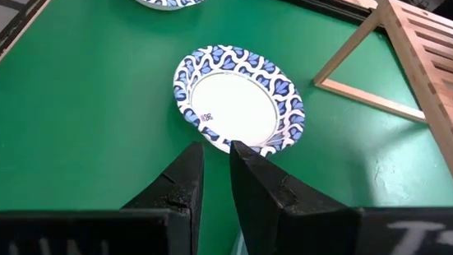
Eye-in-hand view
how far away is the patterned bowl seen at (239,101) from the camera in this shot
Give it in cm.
~39.7 cm
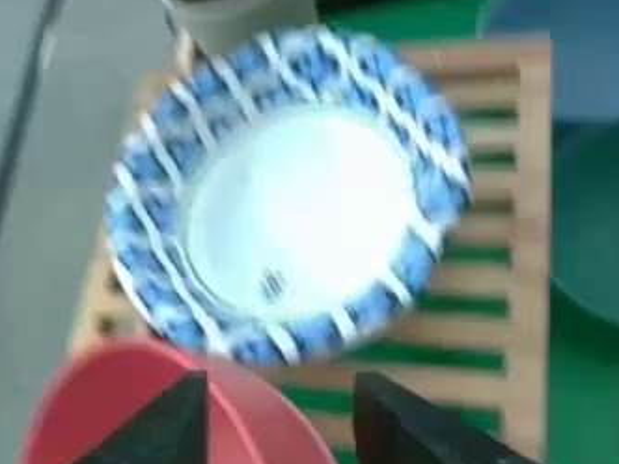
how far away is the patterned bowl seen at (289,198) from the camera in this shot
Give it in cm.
~33.6 cm
